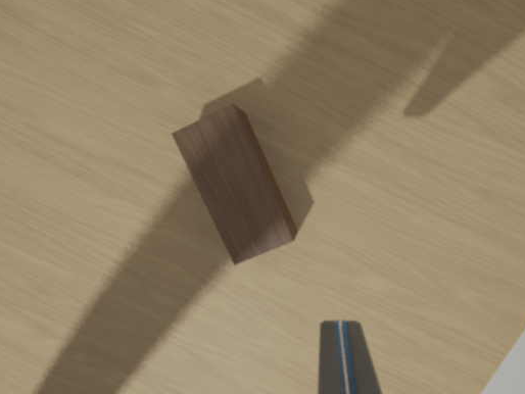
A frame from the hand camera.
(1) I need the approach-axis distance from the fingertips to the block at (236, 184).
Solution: 106 millimetres
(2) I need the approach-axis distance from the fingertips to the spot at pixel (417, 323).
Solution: 111 millimetres
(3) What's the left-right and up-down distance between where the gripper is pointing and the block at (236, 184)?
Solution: 64 millimetres left / 29 millimetres up
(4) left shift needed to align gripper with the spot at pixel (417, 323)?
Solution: no
